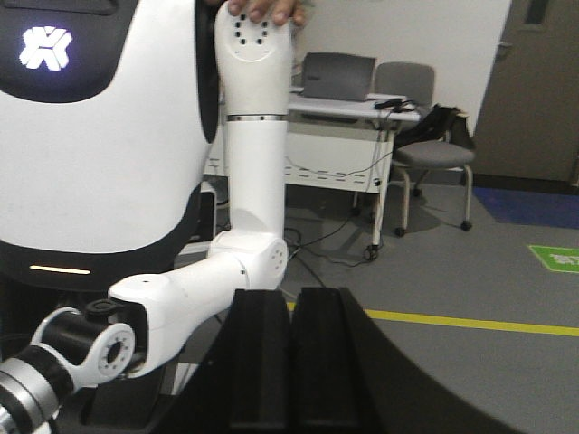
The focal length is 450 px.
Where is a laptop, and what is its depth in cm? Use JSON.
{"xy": [332, 76], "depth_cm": 227.2}
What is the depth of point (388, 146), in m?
2.278
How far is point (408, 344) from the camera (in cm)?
184.5
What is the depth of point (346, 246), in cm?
261.1
